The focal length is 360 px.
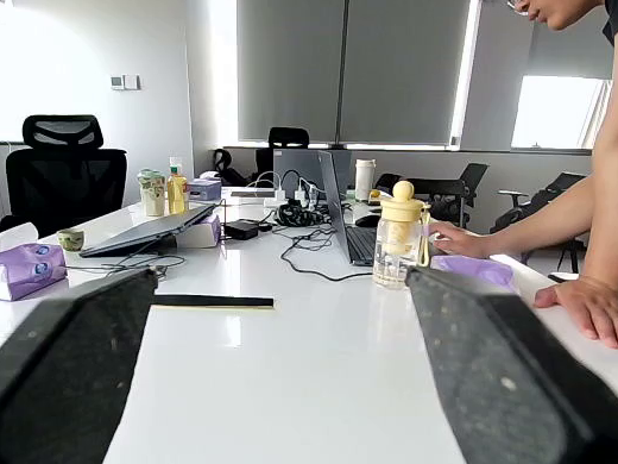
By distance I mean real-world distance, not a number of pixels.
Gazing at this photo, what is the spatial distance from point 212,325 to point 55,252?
33.8 centimetres

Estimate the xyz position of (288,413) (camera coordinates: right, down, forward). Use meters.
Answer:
(-0.020, 0.173, 0.333)

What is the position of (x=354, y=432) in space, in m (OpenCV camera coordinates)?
(0.041, 0.179, 0.314)

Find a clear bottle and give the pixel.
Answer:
[401,240]

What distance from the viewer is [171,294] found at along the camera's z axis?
58.3 centimetres

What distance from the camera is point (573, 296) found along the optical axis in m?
0.558

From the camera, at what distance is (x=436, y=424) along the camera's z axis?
0.330 metres

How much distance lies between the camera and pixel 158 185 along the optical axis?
1.137 metres

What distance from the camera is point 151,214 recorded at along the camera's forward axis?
3.792 ft

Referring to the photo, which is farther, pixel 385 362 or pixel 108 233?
pixel 108 233

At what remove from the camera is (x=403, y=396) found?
365 millimetres

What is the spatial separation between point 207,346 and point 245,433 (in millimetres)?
154

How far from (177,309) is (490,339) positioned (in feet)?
1.751

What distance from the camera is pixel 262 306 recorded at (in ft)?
1.822

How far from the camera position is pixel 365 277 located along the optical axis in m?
0.701

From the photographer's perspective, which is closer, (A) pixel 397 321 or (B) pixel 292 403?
(B) pixel 292 403

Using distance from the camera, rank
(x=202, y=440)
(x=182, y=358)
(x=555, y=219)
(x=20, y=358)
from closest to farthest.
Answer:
1. (x=20, y=358)
2. (x=202, y=440)
3. (x=182, y=358)
4. (x=555, y=219)

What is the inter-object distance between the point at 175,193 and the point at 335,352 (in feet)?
2.832
